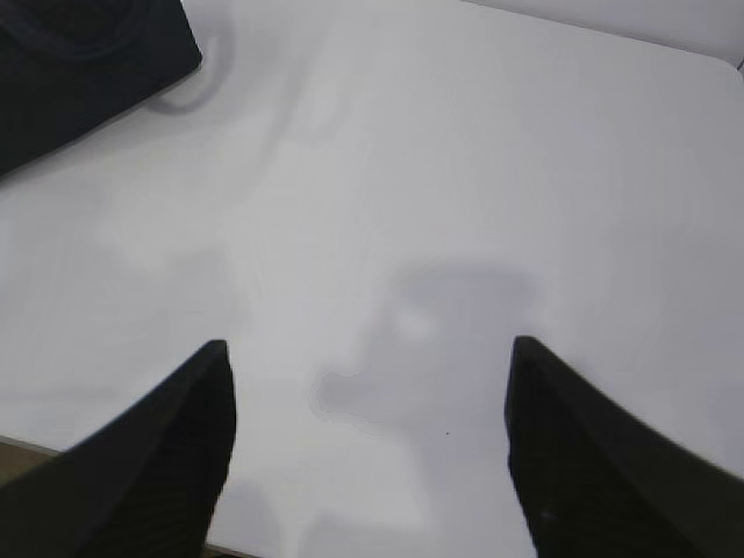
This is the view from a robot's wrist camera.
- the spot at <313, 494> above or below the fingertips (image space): below
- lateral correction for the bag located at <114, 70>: left
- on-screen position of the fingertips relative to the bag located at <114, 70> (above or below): below
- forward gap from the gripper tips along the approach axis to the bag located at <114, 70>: 348 millimetres
